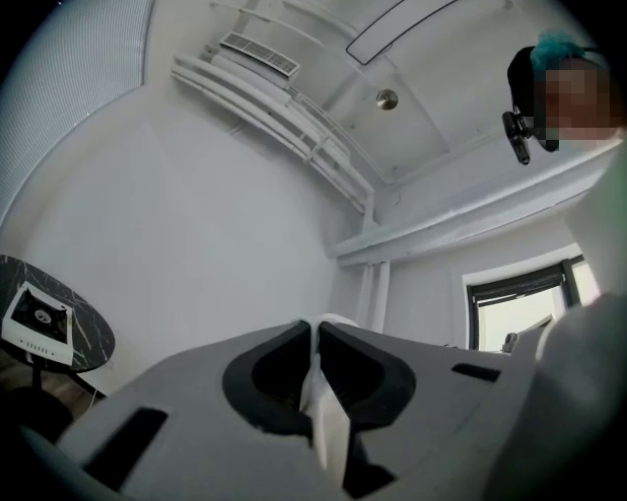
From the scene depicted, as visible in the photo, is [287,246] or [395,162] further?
[395,162]

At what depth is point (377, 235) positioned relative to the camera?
1190 millimetres

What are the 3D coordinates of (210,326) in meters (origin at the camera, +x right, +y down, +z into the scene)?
(-0.724, 0.538, 0.900)

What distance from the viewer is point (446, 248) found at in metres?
1.111

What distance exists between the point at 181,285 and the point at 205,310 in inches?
9.68

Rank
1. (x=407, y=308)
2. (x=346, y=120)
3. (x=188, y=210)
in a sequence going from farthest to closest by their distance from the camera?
(x=346, y=120) > (x=407, y=308) > (x=188, y=210)

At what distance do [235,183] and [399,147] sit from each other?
6.679 feet

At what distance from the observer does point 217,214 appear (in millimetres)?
1124

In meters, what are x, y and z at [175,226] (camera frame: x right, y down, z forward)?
(-1.029, -0.173, 0.900)

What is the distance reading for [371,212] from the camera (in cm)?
151.1

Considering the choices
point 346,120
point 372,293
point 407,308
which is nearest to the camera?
point 407,308

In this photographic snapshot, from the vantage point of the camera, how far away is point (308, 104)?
1335mm

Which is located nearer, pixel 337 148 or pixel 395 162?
pixel 337 148

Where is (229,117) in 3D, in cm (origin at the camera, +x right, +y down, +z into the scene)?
(-104.6, -166.6, 139.3)

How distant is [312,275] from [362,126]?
1959 millimetres

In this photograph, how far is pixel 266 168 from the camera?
1.535 meters

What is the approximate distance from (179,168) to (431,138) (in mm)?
2752

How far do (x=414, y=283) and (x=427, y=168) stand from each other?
1491 millimetres

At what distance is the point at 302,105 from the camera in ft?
4.390

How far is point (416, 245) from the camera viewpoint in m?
1.088

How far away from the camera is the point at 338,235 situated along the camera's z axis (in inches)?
76.16

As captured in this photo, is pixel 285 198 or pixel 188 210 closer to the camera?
pixel 188 210

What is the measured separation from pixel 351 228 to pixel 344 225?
156 millimetres
